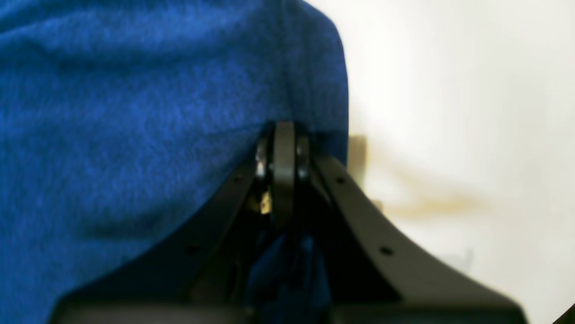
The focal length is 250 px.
Q1. Farther one, the spot at (x=510, y=248) or the table seen at (x=472, y=112)? Use a full sentence.
A1. Depth comparison of the spot at (x=510, y=248) and the table seen at (x=472, y=112): the farther is the spot at (x=510, y=248).

Q2. What is the direct line distance between the table seen at (x=472, y=112) and the spot at (x=231, y=187)? Reply in plain English.
A2. Straight-line distance, the table seen at (x=472, y=112) to the spot at (x=231, y=187): 12.9 cm.

Q3. The spot at (x=231, y=187) or the spot at (x=397, y=56), which one's closer? Use a full sentence.
A3. Of the spot at (x=397, y=56) and the spot at (x=231, y=187), the camera is closer to the spot at (x=231, y=187).

Q4. Depth of the spot at (x=502, y=141) from the viewer? Use a full sentence.
A4. From where the picture was taken, the spot at (x=502, y=141) is about 13.2 cm away.

Q5. what is distance between the spot at (x=405, y=158) and the spot at (x=397, y=56)
Use a full sentence.
A5. The vector from the spot at (x=405, y=158) to the spot at (x=397, y=56) has a length of 5.1 cm.

